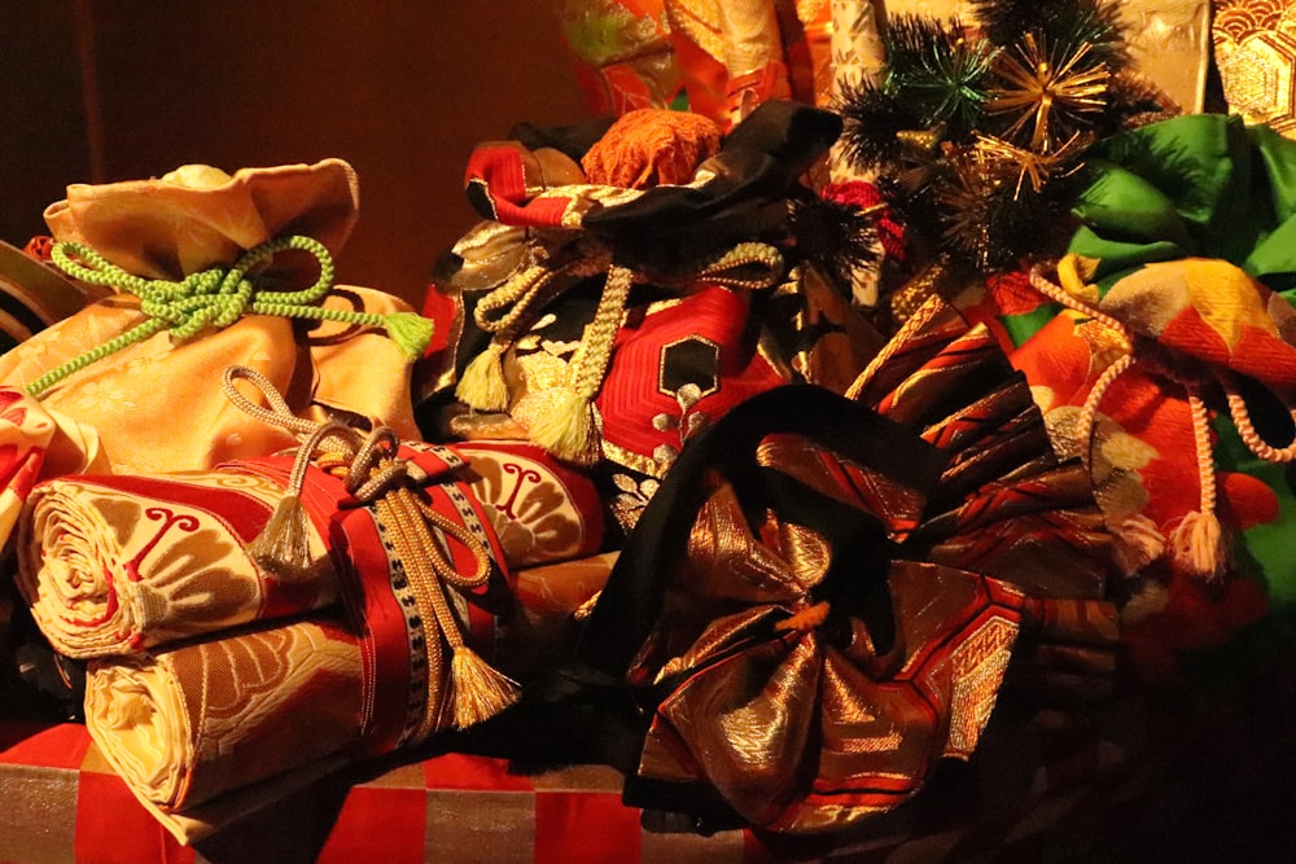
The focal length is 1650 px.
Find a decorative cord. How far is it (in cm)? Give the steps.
Position in the image: (220, 301)
Edge pixels: (53, 262), (430, 324)
Apparent size = sqrt((430 - 53)^2 + (324 - 262)^2) = 382 px
Physical size: about 24.8 cm
Depth = focal length * physical size / apparent size = 1650 * 24.8 / 382 = 107.1 cm
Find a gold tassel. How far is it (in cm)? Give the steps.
Position in the image: (478, 688)
Edge pixels: (458, 645), (491, 716)
Apparent size = sqrt((491 - 458)^2 + (716 - 645)^2) = 78 px
Physical size: about 4.3 cm
Depth = focal length * physical size / apparent size = 1650 * 4.3 / 78 = 91.0 cm
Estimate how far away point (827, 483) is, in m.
0.961
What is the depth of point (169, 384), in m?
1.041
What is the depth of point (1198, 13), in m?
1.086
